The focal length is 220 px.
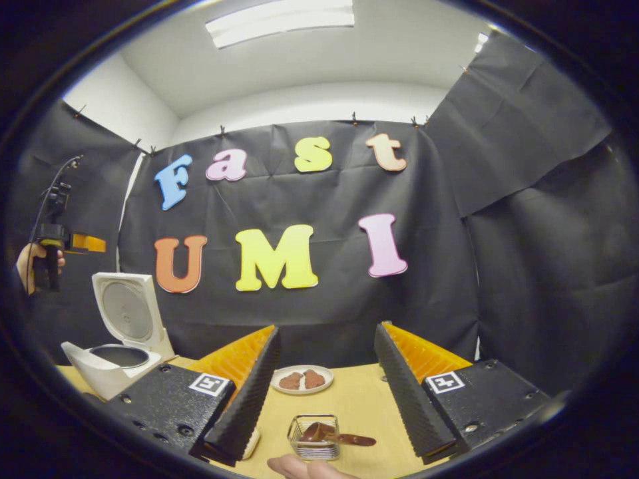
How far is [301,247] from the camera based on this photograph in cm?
90.0

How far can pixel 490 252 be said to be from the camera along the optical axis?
668mm

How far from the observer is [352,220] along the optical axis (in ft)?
3.02

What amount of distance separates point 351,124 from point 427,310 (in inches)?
47.69

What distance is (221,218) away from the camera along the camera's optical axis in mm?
943

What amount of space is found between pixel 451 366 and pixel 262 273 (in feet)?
2.81

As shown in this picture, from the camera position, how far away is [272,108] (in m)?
1.48

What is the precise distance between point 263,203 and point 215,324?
0.66 meters

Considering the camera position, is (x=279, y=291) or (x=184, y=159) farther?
(x=184, y=159)

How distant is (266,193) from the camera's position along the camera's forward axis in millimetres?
980

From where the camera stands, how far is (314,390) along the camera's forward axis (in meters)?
0.46

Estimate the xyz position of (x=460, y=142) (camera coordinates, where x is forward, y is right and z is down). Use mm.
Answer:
(760, 686, -548)

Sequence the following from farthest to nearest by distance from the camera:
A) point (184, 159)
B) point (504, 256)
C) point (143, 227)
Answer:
point (184, 159) > point (143, 227) > point (504, 256)

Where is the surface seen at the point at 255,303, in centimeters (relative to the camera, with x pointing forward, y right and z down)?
(82.3, -26.9, 30.3)

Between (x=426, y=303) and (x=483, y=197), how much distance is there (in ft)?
1.90

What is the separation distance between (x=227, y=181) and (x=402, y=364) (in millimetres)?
1128

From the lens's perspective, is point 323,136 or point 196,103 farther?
point 196,103

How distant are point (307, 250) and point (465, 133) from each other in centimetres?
99.7

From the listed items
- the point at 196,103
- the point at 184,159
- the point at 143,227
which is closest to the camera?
the point at 143,227

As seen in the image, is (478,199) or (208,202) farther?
(208,202)

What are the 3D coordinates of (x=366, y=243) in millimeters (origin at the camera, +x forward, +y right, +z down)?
(879, 197, 20)

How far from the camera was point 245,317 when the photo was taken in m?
0.80

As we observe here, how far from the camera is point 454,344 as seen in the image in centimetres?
71.8
